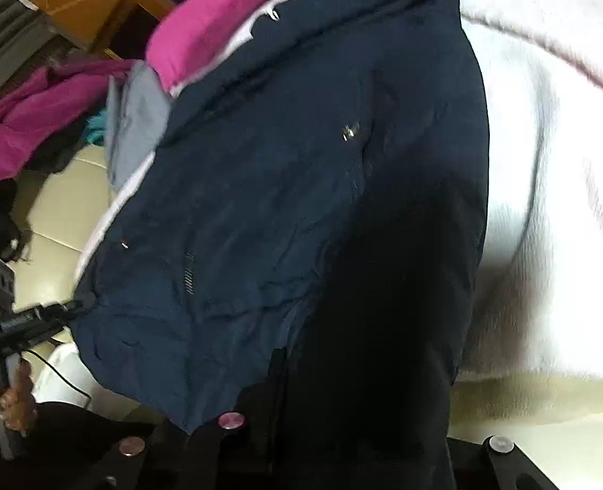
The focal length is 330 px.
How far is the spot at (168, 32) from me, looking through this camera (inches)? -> about 25.2 inches
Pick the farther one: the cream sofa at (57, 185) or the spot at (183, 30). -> the cream sofa at (57, 185)
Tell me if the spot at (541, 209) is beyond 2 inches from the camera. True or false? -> true
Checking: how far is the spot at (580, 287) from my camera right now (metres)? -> about 0.093 metres
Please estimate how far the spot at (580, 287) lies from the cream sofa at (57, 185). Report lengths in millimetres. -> about 1120 millimetres
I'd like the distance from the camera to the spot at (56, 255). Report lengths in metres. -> about 0.712 metres
